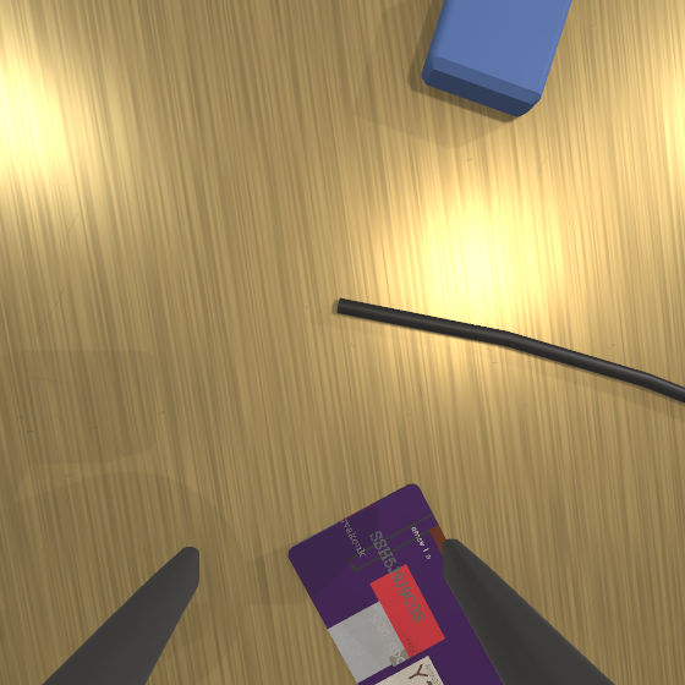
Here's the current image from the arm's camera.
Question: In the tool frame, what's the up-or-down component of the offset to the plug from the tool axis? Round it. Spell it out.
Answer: up by fifteen centimetres

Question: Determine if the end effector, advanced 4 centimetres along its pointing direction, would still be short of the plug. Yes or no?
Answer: no

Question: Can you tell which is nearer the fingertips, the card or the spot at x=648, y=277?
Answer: the card

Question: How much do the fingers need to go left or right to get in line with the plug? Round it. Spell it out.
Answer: right by six centimetres

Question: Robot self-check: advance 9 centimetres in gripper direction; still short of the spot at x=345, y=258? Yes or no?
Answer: no

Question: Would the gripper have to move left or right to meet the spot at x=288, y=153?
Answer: left

